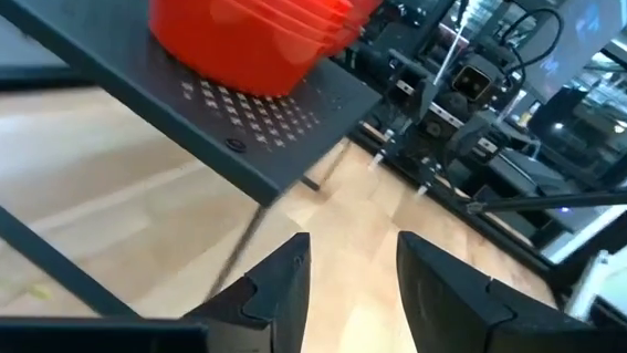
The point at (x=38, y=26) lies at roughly 16 cm from the camera.
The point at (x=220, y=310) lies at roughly 6 cm from the camera.
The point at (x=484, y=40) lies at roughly 55 cm from the camera.
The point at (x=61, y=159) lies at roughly 30 cm from the camera.
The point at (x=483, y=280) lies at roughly 7 cm from the camera.
